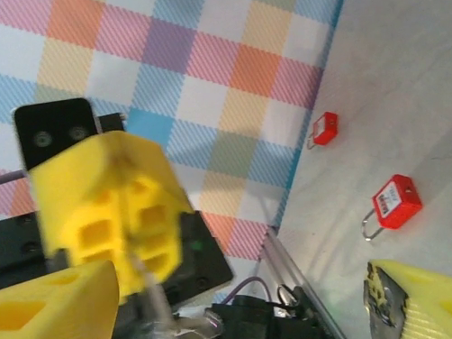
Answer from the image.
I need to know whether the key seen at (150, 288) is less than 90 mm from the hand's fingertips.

yes

